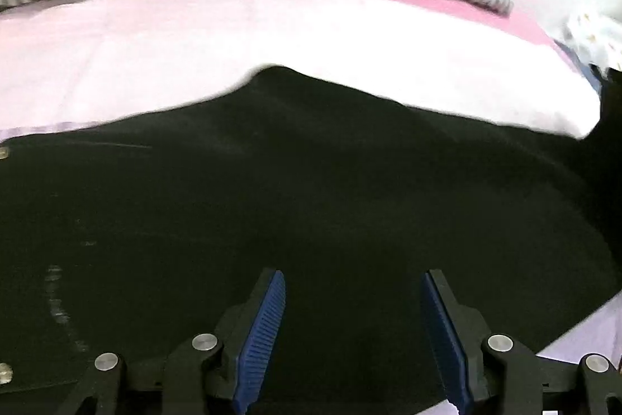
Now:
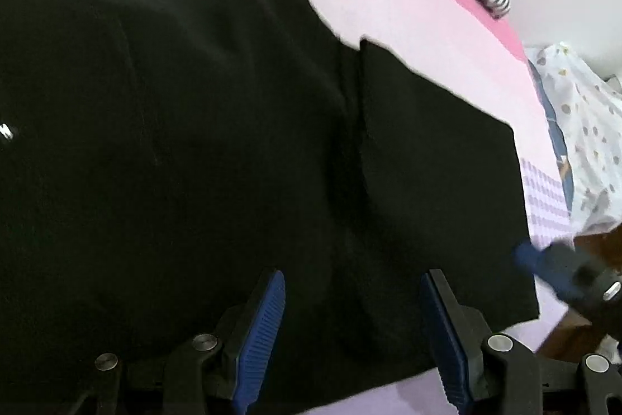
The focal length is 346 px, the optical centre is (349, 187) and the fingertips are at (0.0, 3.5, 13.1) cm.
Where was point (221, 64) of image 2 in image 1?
[237, 155]
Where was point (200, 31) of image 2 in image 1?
[215, 134]
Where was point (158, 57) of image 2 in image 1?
[185, 163]
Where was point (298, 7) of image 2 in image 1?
[294, 84]
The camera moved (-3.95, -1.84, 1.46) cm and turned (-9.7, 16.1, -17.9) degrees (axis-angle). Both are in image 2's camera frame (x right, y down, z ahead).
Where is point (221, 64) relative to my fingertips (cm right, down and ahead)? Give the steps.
Match in image 1: (237, 155)
Lens distortion: too large to triangulate
Depth ≈ 14.8 cm
Right of the camera ≈ -6.1 cm
Down from the camera ≈ -5.8 cm
From the fingertips = (right, down, depth) - fingertips = (-6.1, -5.8, 14.8) - (0.0, 3.5, 13.1) = (-6.1, -9.3, 1.7) cm
Between the fingers? no
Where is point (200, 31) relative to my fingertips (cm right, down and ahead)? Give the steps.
Match in image 1: (215, 134)
Lens distortion: too large to triangulate
Depth ≈ 14.1 cm
Right of the camera ≈ -7.0 cm
Down from the camera ≈ -7.4 cm
From the fingertips = (right, down, depth) - fingertips = (-7.0, -7.4, 14.1) - (0.0, 3.5, 13.1) = (-7.0, -10.9, 1.0) cm
Between the fingers? no
